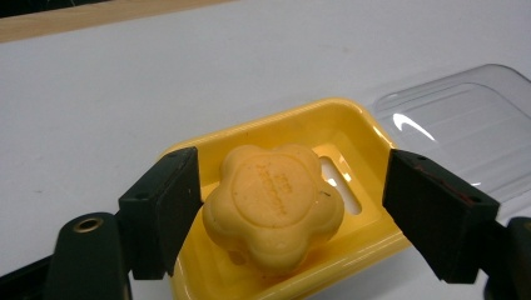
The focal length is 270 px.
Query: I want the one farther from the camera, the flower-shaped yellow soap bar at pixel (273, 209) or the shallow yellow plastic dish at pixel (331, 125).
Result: The shallow yellow plastic dish
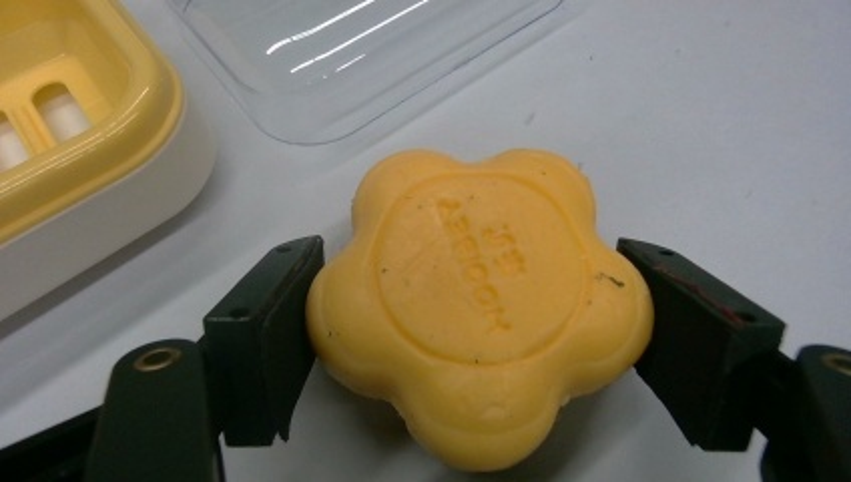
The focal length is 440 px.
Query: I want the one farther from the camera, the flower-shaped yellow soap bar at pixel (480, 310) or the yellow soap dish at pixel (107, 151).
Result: The yellow soap dish
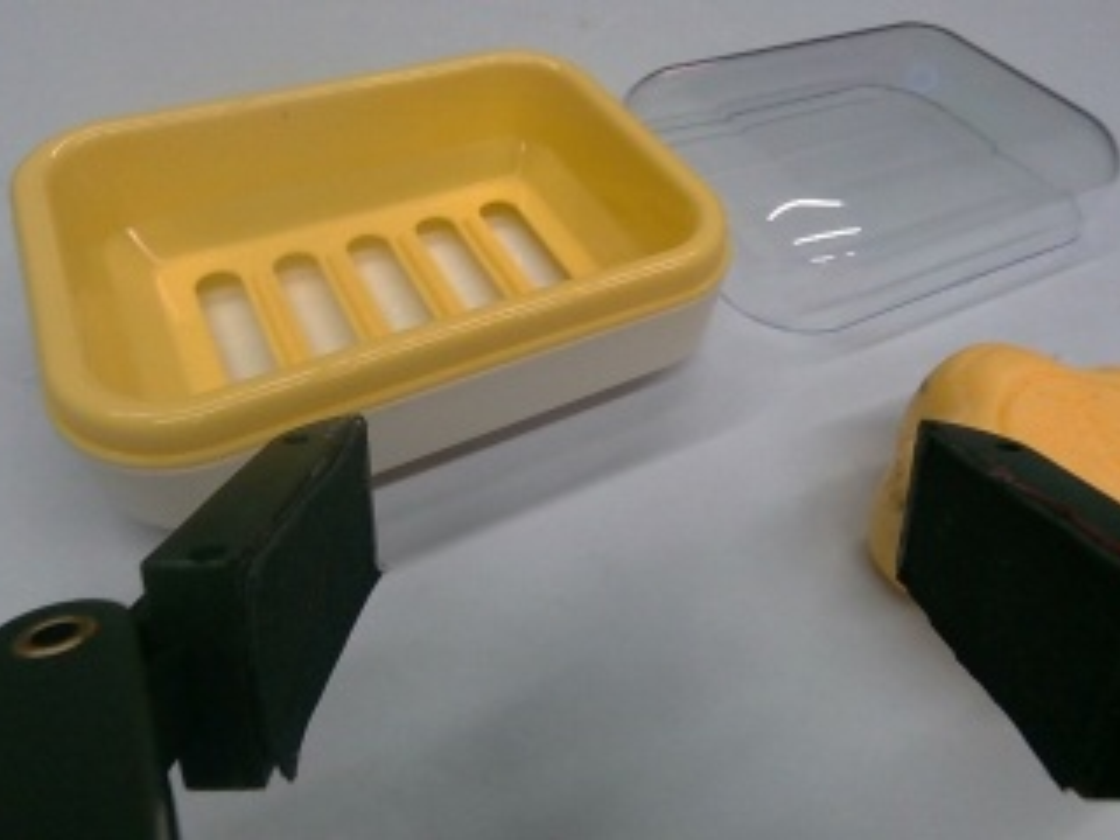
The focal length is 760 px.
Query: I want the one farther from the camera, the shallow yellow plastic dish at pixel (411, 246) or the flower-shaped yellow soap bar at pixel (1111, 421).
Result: The shallow yellow plastic dish
